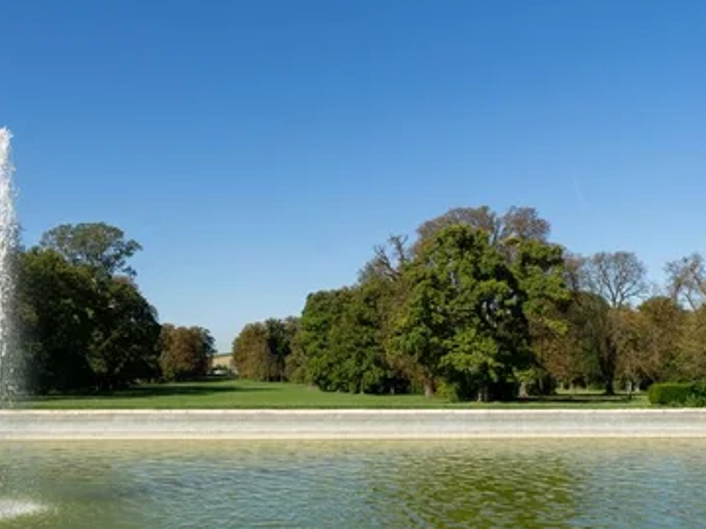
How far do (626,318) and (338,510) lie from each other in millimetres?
53231

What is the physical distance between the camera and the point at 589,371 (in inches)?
2359

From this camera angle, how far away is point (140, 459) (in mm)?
21020

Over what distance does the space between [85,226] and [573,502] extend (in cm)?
5685

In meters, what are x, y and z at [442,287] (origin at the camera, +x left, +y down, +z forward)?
(-4.48, 1.15, 42.24)

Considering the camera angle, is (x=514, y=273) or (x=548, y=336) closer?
(x=514, y=273)

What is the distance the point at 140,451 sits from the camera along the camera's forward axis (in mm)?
22814

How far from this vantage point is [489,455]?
22978 mm

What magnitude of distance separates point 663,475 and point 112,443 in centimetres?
1536

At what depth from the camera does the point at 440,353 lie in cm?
4240

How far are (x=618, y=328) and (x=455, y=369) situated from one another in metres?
20.9

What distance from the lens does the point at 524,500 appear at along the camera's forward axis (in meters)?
15.7

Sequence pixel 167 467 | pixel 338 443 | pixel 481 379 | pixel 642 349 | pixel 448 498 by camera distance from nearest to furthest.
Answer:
pixel 448 498
pixel 167 467
pixel 338 443
pixel 481 379
pixel 642 349

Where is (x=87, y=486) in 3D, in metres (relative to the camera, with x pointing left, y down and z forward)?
(5.45, 4.57, 16.44)

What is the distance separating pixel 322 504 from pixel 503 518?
3.18m

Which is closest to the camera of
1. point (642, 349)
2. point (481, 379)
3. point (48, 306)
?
point (481, 379)

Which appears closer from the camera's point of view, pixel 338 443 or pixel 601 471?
pixel 601 471

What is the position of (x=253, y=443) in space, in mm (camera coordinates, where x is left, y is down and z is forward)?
(3029, 5478, 24853)

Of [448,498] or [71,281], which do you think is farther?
[71,281]

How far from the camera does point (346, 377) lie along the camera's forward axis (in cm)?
6060

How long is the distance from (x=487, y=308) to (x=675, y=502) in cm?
2747

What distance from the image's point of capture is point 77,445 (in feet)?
79.4

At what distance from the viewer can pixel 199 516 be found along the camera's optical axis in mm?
13499
